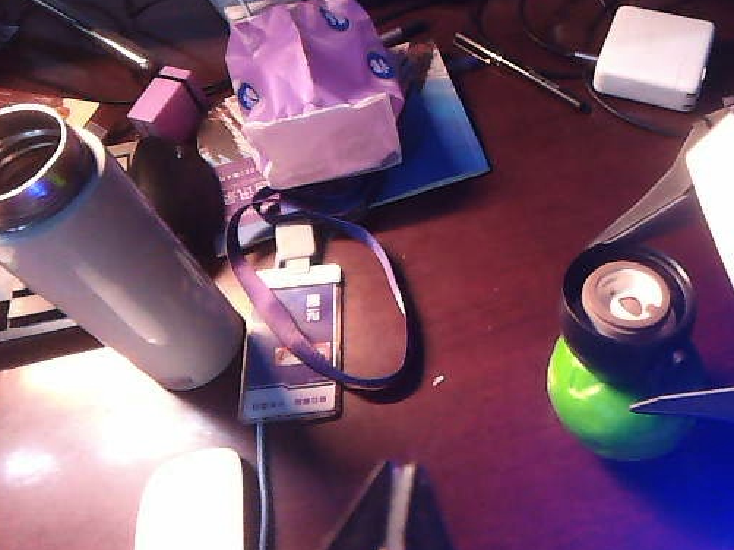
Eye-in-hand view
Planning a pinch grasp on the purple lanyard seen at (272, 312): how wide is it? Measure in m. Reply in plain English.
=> Width-wise, the purple lanyard seen at (272, 312) comes in at 0.089 m.
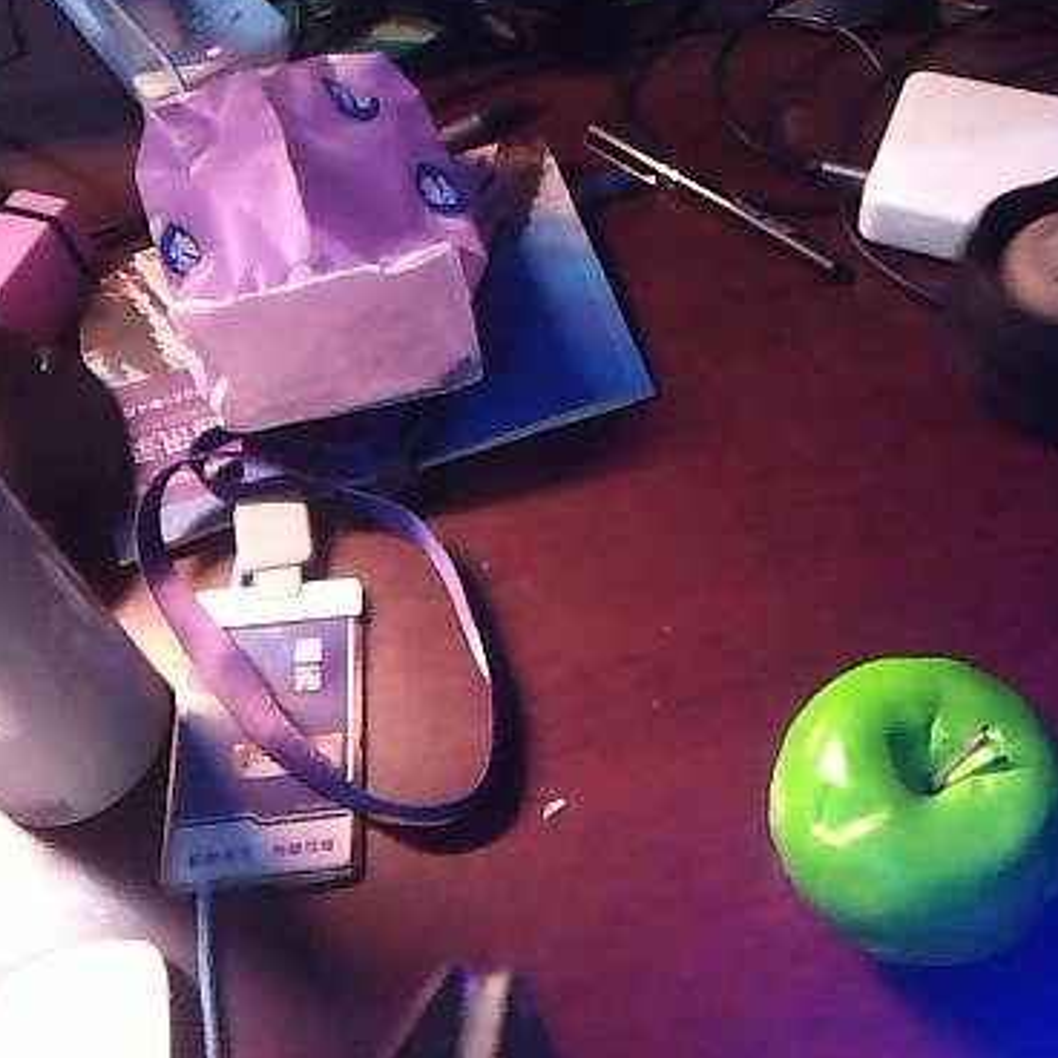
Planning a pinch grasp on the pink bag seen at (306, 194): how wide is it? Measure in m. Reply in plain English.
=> Width-wise, the pink bag seen at (306, 194) comes in at 0.115 m.
